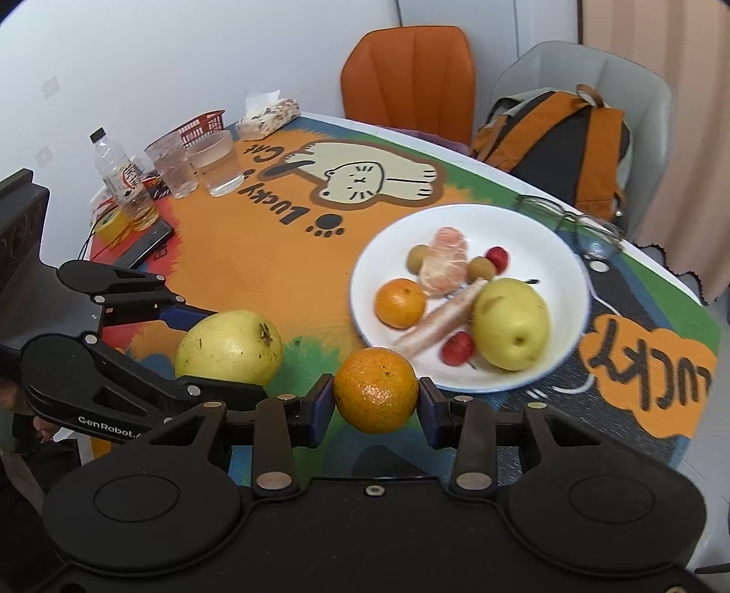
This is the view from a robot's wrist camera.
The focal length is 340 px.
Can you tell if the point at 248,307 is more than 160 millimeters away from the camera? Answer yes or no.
yes
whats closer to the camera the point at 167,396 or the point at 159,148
point at 167,396
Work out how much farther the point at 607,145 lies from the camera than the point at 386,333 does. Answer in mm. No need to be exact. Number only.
183
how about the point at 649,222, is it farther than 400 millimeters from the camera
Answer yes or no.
yes
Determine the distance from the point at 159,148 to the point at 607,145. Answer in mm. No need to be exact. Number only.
821
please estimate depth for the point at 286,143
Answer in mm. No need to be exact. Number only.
641
